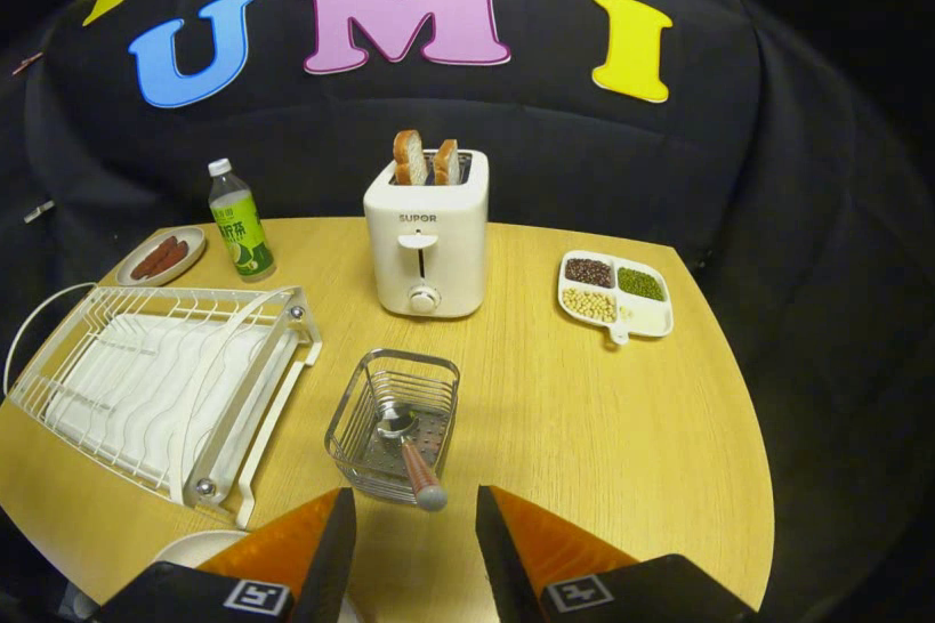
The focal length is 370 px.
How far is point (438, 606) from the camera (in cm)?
21.5
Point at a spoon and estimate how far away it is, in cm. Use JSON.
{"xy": [397, 418], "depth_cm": 32.2}
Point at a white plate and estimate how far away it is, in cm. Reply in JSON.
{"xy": [195, 549], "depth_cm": 23.5}
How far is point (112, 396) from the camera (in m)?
0.363
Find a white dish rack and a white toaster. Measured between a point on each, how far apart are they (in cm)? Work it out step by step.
White dish rack: pixel (160, 374), depth ≈ 38.4 cm
White toaster: pixel (424, 218), depth ≈ 33.4 cm
Difference in the image plane ≈ 37.4 cm
Depth difference = 38.4 - 33.4 = 5.0 cm
Total distance = √(difference in the image plane² + depth difference²) = √(37.4² + 5.0²) = 37.7 cm
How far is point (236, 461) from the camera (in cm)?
29.9
